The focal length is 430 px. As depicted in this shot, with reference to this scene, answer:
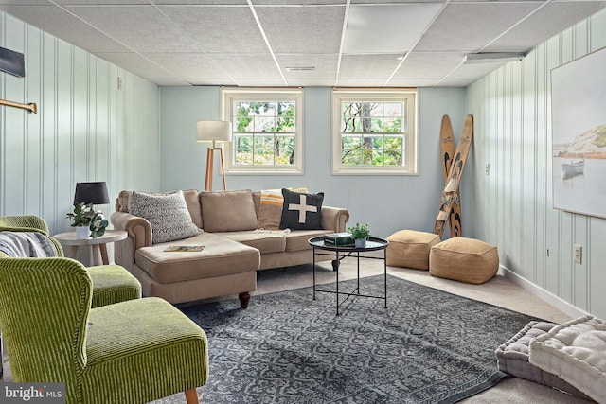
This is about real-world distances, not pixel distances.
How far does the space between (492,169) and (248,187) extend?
117 inches

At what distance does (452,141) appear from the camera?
560 centimetres

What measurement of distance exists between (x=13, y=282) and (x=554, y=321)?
3299mm

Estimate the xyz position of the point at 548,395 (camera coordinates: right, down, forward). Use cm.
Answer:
(115, 91, 202)

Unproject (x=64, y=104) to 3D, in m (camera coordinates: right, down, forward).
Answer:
(-2.03, -0.83, 3.69)

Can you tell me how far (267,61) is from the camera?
14.3 feet

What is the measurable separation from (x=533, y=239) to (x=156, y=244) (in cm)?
334

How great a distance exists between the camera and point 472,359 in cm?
240

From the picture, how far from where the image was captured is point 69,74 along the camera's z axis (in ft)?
12.3

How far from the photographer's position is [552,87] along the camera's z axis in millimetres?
3447

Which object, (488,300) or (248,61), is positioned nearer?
(488,300)

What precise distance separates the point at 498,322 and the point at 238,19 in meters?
2.83

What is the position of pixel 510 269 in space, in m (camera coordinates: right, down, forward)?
(2.10, 0.68, 4.37)

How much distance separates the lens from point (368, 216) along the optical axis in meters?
5.75

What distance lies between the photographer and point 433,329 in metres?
2.86

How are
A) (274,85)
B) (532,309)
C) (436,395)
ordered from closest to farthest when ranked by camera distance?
(436,395) < (532,309) < (274,85)

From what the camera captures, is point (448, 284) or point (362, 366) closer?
point (362, 366)

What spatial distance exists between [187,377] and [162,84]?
15.2ft

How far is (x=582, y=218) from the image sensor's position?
3164 millimetres

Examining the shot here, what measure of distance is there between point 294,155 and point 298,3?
3.05 m

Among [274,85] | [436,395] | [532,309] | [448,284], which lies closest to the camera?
[436,395]

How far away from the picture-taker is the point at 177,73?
488 centimetres

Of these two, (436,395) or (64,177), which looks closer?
(436,395)
